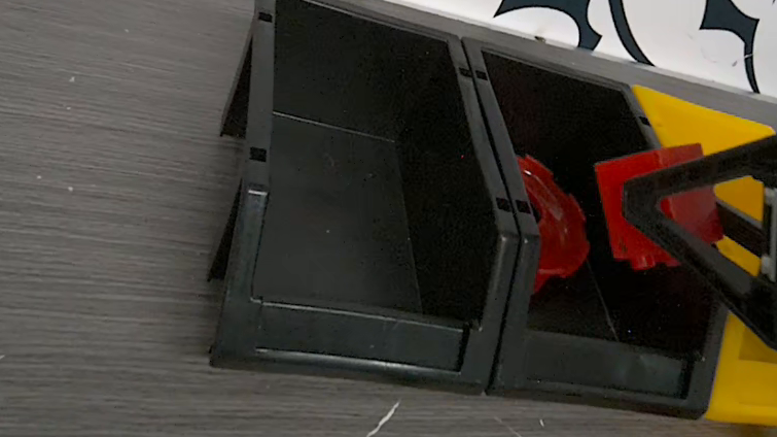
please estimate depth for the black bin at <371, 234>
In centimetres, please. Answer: Estimated at 38.1 centimetres.
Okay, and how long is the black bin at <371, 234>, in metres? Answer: It's 0.187 metres long.
